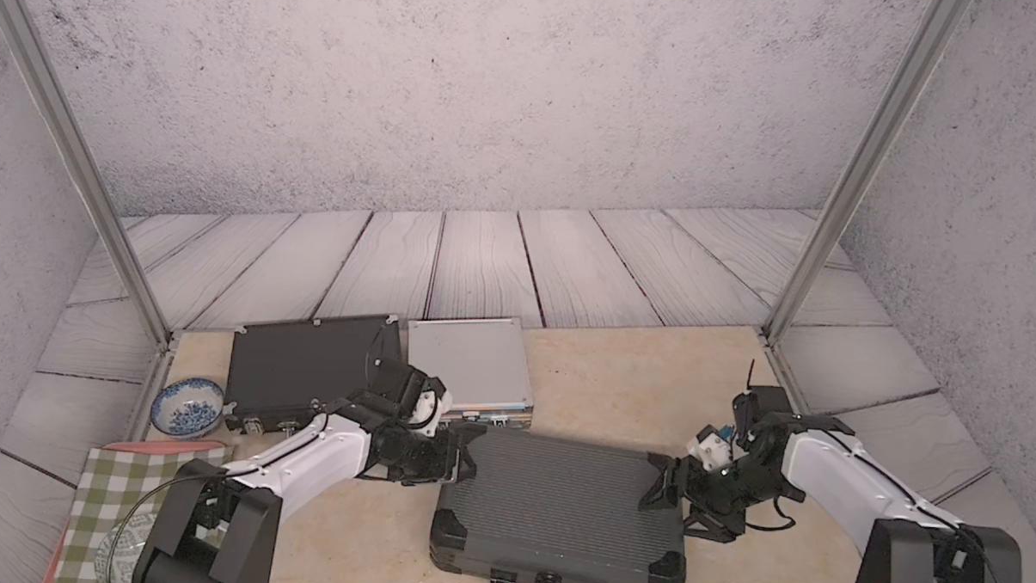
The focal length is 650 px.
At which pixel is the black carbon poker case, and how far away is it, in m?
(284, 369), 1.117 m
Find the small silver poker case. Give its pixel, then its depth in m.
(486, 363), 1.109 m
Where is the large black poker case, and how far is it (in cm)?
(560, 530), 86.7 cm
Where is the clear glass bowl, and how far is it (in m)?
(117, 564), 0.907 m
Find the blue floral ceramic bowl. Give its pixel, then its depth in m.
(190, 408), 1.104 m
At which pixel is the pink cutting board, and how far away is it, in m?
(175, 445), 1.059 m
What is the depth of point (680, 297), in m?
1.224
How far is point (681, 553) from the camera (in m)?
0.845
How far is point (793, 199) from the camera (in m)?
1.062
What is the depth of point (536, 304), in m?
1.229
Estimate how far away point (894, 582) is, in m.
0.467
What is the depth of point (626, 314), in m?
1.249
